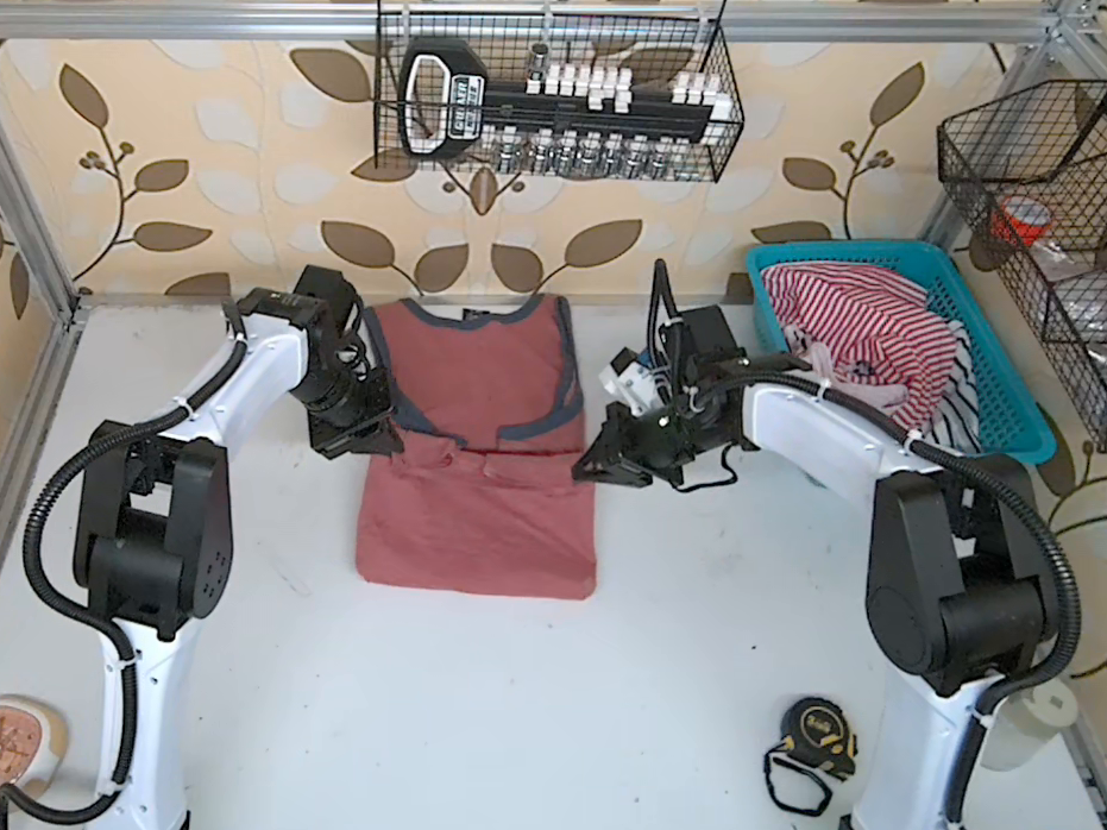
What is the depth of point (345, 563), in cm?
97.4
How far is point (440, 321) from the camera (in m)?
1.205
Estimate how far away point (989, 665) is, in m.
0.563
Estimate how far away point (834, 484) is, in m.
0.629
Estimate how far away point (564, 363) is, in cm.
115.5
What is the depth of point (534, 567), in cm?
94.2
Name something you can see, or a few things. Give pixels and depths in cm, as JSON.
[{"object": "black tape measure", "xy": [816, 731], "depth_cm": 83.1}]
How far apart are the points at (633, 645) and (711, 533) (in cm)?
16.9
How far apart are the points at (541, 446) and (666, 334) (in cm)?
26.5
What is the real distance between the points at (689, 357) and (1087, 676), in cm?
56.9
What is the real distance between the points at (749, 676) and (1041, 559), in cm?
47.5
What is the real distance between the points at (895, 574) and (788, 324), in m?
0.645
